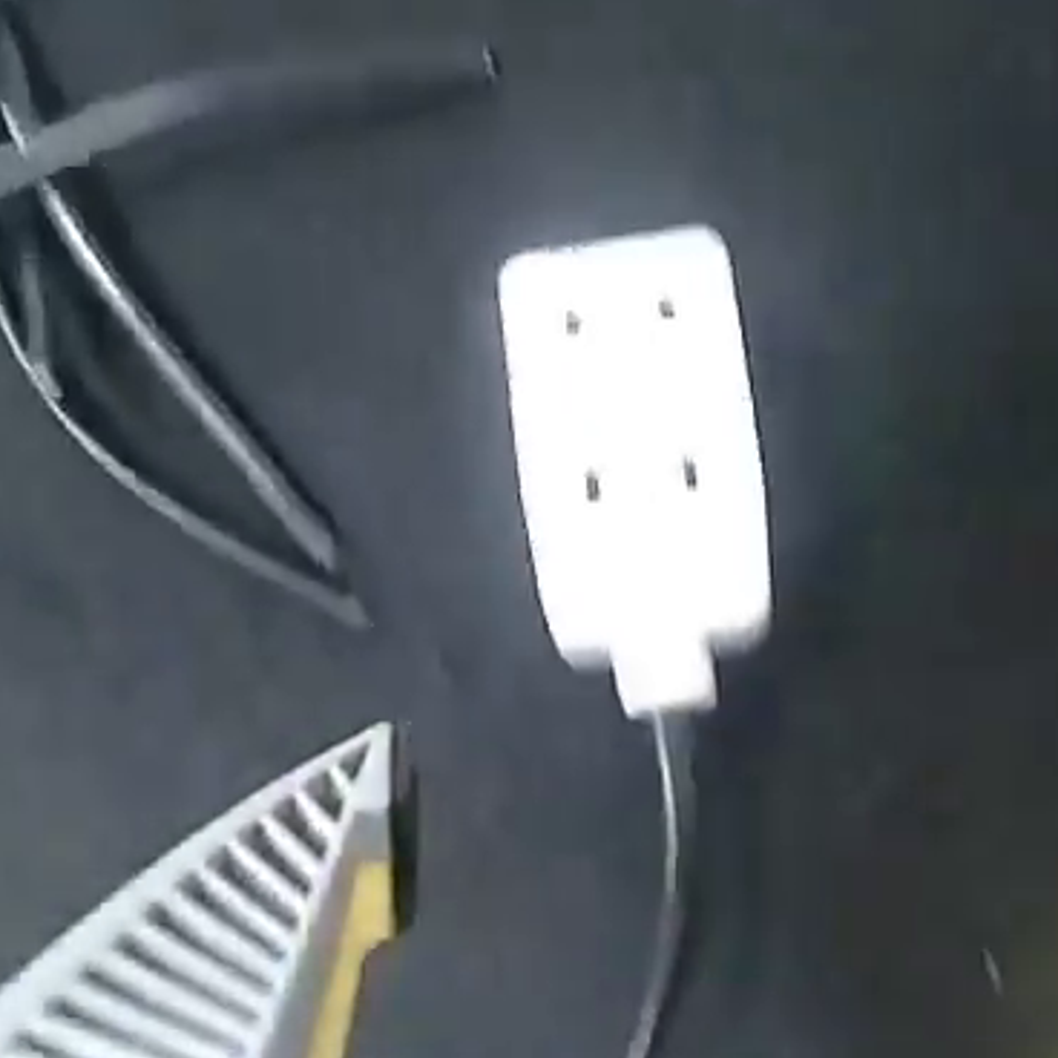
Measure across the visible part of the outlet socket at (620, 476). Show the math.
Physical size ≈ 2.9 cm
Opposite edges: (522, 489), (759, 460)
Size in pixels = √((759 − 522)² + (489 − 460)²) = 239 px
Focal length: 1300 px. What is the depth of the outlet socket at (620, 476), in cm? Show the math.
Distance = focal length × physical size / size in pixels = 1300 × 2.9 / 239 = 15.8 cm
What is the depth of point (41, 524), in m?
0.203
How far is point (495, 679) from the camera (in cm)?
18.5
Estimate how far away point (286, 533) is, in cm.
19.5
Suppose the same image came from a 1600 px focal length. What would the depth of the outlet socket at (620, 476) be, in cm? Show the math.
Distance = focal length × physical size / size in pixels = 1600 × 2.9 / 239 = 19.4 cm
